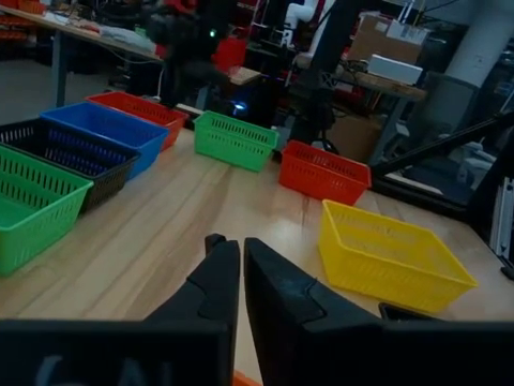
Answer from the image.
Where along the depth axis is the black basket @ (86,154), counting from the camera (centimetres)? 46.5 centimetres
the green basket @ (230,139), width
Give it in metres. 0.147 metres
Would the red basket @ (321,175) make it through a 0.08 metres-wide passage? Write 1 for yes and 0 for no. 0
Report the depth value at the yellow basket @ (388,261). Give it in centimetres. 36.2 centimetres
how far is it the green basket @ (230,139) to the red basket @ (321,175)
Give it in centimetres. 17.4 centimetres
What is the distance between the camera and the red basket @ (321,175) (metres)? 0.598 metres
